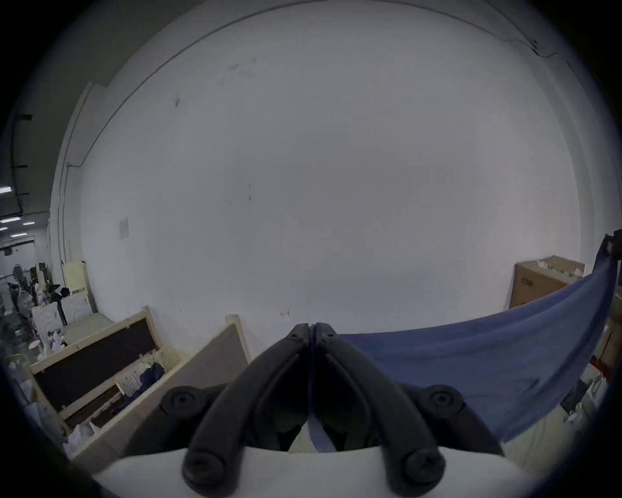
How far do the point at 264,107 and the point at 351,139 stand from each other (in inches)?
17.67

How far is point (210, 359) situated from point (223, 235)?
1.824 feet

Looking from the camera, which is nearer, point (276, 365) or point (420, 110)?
point (276, 365)

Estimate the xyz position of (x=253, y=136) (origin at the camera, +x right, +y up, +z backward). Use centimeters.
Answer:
(-26.3, 51.8, -71.7)

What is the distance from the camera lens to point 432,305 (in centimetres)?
68.6

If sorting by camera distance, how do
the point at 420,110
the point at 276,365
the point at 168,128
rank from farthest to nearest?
the point at 168,128, the point at 420,110, the point at 276,365

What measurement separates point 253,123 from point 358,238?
0.710 m

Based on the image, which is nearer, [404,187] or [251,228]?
[404,187]

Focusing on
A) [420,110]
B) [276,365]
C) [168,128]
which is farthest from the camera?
[168,128]

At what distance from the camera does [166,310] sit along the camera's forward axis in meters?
0.984

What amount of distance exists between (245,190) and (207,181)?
0.236m

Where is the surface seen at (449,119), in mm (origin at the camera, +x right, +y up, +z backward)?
(632, 598, -541)

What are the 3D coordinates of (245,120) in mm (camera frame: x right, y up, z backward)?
(-317, 623, -710)

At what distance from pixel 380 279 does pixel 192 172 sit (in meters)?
1.065

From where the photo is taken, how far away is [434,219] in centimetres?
63.9

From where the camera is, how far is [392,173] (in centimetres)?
64.5

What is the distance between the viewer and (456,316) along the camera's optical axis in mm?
670

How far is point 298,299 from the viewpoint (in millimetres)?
785

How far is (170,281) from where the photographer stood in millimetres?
929

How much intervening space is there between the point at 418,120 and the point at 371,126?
22.3 centimetres

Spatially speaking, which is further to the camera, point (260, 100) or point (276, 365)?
point (260, 100)

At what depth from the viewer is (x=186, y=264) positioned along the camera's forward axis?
34.61 inches

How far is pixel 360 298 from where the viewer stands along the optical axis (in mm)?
738
